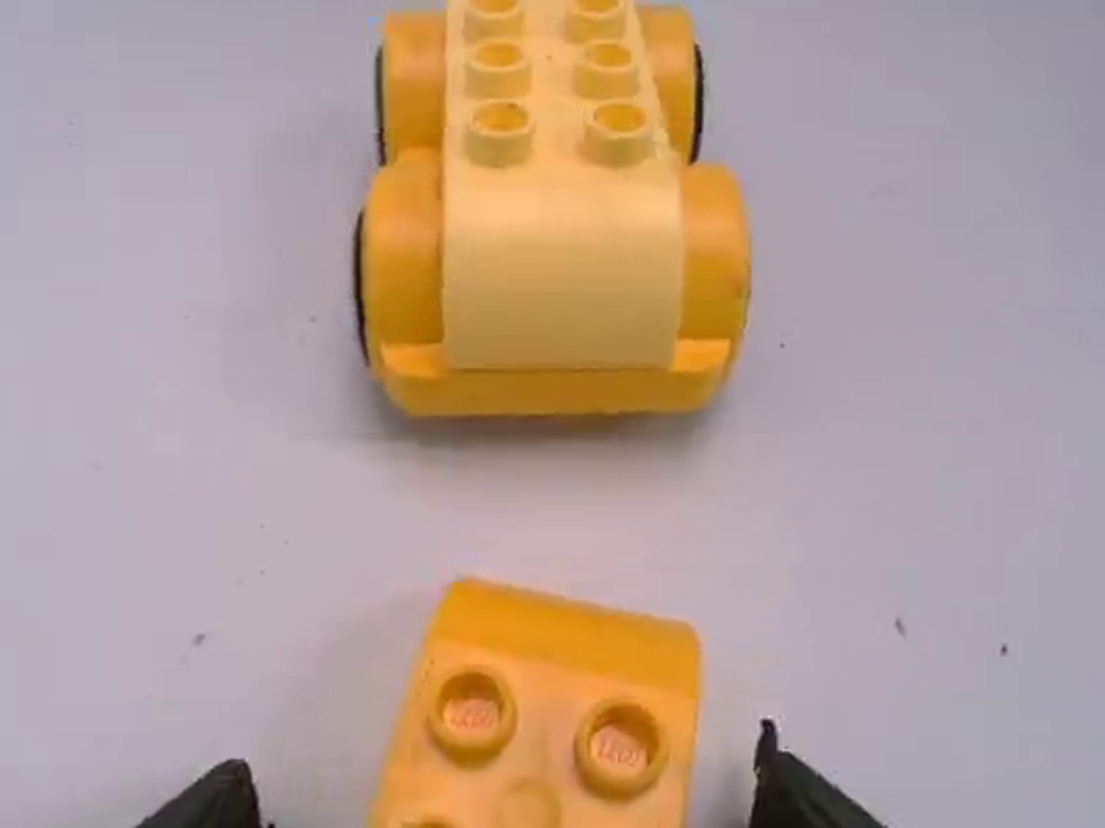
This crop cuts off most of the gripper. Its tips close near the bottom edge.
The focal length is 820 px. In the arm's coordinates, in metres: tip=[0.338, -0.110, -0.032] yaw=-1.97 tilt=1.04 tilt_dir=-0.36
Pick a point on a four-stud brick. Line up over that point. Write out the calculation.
Four-stud brick: pixel (527, 808)
Where the gripper would land: (506, 801)
Error right in the image ≈ 0.003 m
Error up in the image ≈ -0.004 m
Image right, in the arm's axes = (cos(yaw), sin(yaw)) = (cos(-1.97), sin(-1.97)) = (-0.389, -0.921)
Image up, in the arm's axes = (-sin(yaw), cos(yaw)) = (0.921, -0.389)
Move = error right × image right + error up × image up = 0.003 × (-0.389, -0.921) + (-0.004) × (0.921, -0.389) = (-0.005, -0.001) m
Goal = tip + move = (0.338, -0.110) + (-0.005, -0.001) = (0.333, -0.111) m
Distance to move = √((-0.005)² + (-0.001)²) = 0.005 m
Lined up already (within 0.02 m)? 0.005 < 0.02, so yes
